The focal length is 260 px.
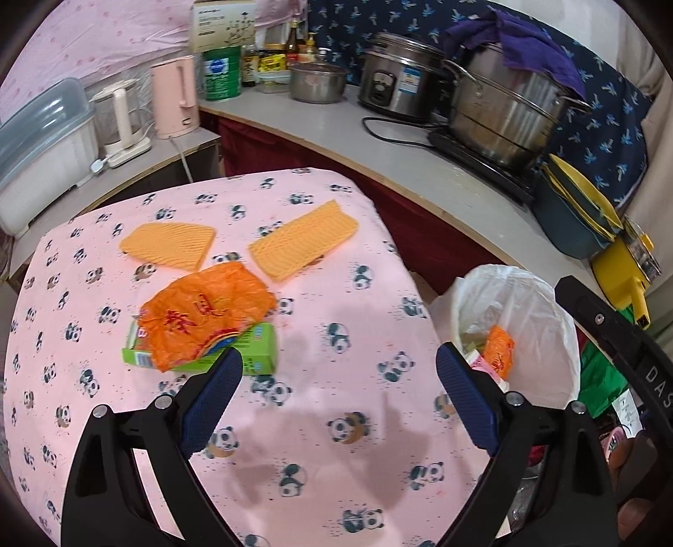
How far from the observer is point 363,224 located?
0.355 m

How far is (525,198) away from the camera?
43.3cm

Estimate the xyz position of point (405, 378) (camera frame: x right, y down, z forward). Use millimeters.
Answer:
(67, 103, 234)

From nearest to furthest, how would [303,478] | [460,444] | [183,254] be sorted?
[303,478], [460,444], [183,254]

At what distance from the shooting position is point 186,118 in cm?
55.5

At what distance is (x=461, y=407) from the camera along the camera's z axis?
0.268ft

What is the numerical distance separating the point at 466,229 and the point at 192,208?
0.430 m

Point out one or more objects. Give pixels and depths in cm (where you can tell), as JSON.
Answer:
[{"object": "panda-print tablecloth", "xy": [336, 294], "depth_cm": 28.9}, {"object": "plastic box", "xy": [42, 142]}, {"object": "pink kettle", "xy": [174, 97], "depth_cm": 48.0}, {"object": "crumpled orange wrapper", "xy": [206, 316], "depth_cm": 20.9}, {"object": "green carton", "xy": [248, 351], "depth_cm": 20.5}]

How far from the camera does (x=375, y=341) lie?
258 millimetres

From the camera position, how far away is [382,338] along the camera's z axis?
260 mm

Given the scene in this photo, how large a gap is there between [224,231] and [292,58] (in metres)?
0.894

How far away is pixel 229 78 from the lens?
1.929 feet

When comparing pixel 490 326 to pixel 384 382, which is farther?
pixel 490 326

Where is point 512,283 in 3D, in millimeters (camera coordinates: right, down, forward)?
(275, 17, 338)

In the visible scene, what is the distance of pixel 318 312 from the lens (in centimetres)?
27.3

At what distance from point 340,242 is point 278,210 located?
0.111 meters

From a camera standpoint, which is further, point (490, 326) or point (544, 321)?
point (490, 326)

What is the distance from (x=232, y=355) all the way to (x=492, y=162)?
0.611m
